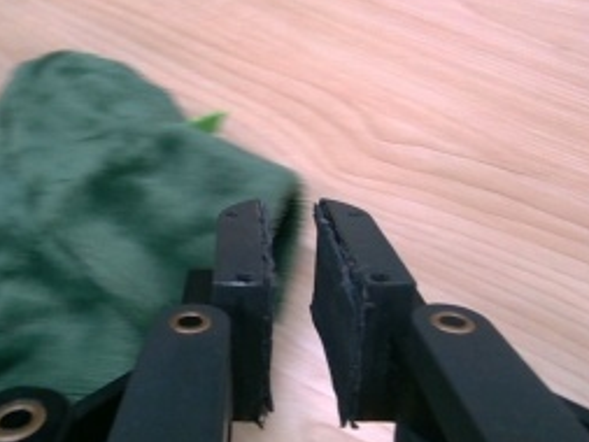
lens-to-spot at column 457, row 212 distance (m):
0.20
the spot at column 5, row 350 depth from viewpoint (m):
0.15
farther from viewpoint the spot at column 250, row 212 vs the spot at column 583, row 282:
spot at column 583, row 282
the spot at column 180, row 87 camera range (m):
0.27
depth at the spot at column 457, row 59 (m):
0.26
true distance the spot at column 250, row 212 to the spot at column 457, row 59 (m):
0.20
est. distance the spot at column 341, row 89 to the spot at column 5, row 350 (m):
0.18
